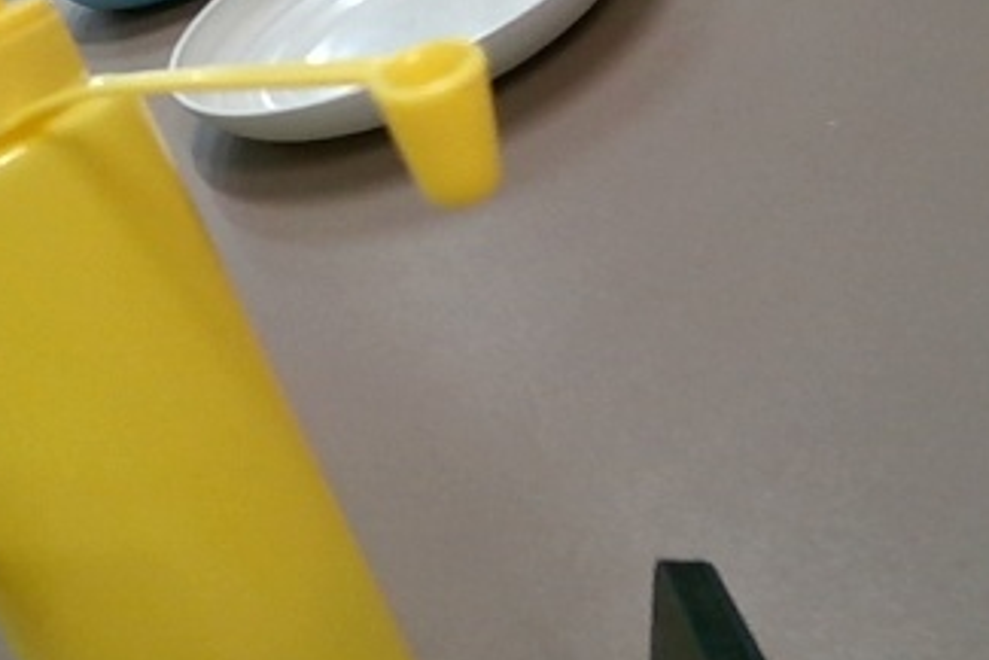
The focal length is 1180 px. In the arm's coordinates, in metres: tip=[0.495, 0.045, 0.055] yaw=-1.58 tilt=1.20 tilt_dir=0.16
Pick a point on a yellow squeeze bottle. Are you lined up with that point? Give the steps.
Yellow squeeze bottle: at (1, 260)
Where the gripper would land if lowered vertically: (326, 588)
Error right in the picture ≈ -0.004 m
Error up in the picture ≈ -0.009 m (measured in the arm's xy plane; from this camera angle, the point appears above the landing spot)
Picture right, in the arm's axes = (cos(yaw), sin(yaw)) = (cos(-1.58), sin(-1.58)) = (-0.009, -1.000)
Picture up, in the arm's axes = (-sin(yaw), cos(yaw)) = (1.000, -0.009)
Move = error right × picture right + error up × picture up = -0.004 × (-0.009, -1.000) + (-0.009) × (1.000, -0.009) = (-0.009, 0.004) m
New position = tip + move = (0.495, 0.045) + (-0.009, 0.004) = (0.486, 0.049) m
Distance to move = √((-0.009)² + 0.004²) = 0.010 m
Lined up (within 0.02 m)? 0.010 < 0.02, so yes
